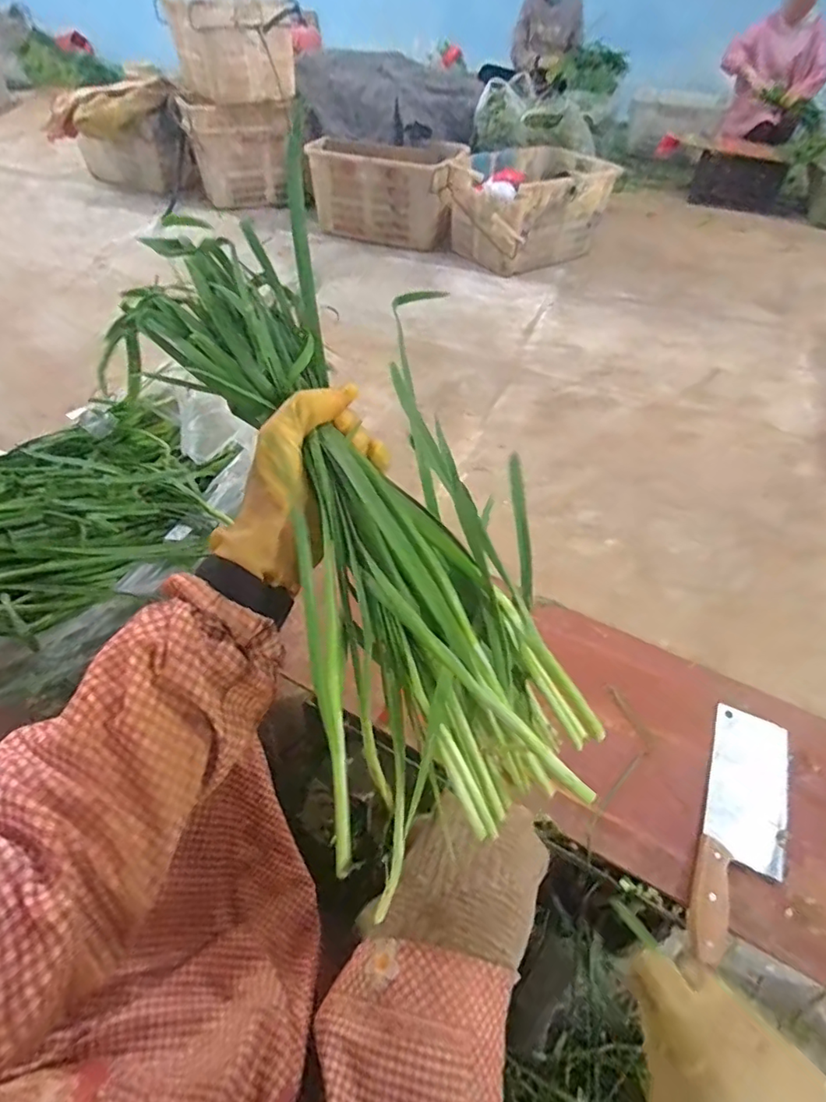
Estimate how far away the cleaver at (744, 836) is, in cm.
58.9
